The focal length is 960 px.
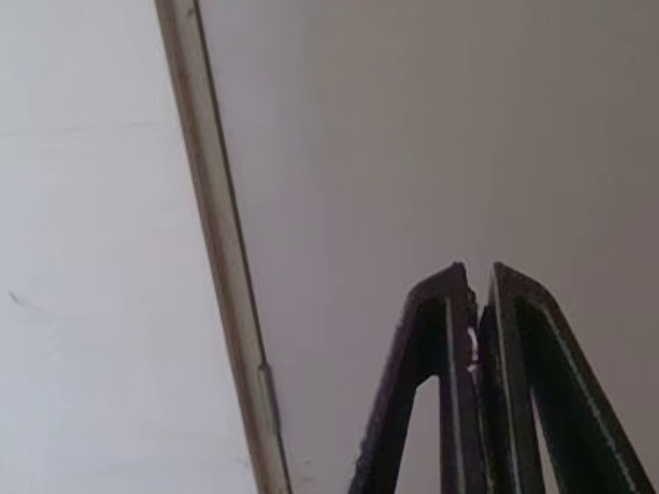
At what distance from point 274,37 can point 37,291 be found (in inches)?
16.10

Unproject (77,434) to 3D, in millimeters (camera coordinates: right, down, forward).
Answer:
(-321, 240, 1231)

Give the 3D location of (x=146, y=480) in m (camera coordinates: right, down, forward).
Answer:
(-0.241, 0.308, 1.262)

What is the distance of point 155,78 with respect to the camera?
0.984m

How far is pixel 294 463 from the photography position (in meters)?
1.264

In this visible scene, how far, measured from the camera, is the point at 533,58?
967 mm

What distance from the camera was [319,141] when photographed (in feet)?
3.399

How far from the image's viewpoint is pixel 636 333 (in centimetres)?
111.6

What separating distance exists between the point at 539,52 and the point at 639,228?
233mm

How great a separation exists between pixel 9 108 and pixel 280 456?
549 mm

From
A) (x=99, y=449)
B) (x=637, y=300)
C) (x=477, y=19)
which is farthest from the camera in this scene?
(x=99, y=449)

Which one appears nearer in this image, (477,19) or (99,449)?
(477,19)

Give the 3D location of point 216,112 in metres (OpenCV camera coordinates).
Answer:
(-0.116, -0.139, 1.032)

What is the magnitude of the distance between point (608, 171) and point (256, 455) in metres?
0.571

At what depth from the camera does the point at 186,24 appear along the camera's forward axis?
988 mm

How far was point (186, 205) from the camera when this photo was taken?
1052 mm

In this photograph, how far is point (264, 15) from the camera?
0.976 m

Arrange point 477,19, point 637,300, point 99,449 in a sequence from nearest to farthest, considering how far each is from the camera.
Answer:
point 477,19 < point 637,300 < point 99,449

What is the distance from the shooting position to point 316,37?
0.980m

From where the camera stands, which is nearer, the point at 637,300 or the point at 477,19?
the point at 477,19

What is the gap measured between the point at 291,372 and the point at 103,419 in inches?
9.72

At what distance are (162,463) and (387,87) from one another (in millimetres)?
578
